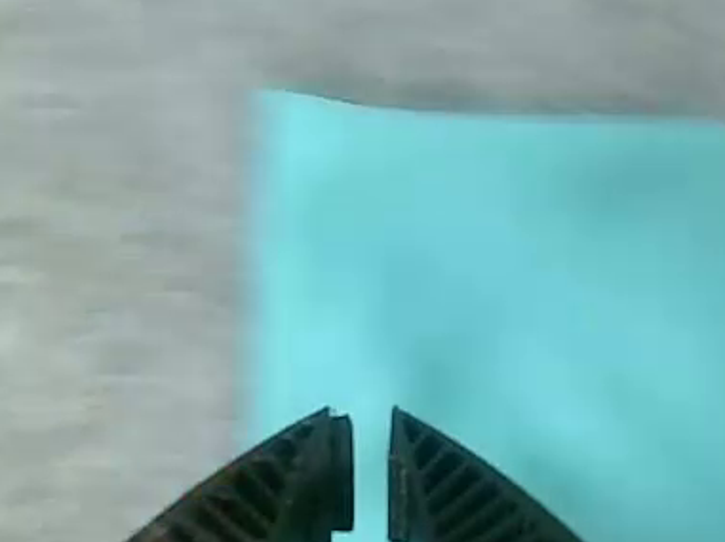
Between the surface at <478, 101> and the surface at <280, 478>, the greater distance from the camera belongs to the surface at <478, 101>.
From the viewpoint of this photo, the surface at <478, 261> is 0.190 metres away.
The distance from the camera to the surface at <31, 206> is 0.206 metres.
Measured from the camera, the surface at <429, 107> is 0.199 metres away.
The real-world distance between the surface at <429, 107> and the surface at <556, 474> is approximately 0.089 metres.
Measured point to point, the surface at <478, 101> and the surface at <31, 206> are 0.106 metres apart.
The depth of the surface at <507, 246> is 0.189 metres.
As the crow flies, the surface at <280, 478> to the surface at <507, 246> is 0.090 metres.
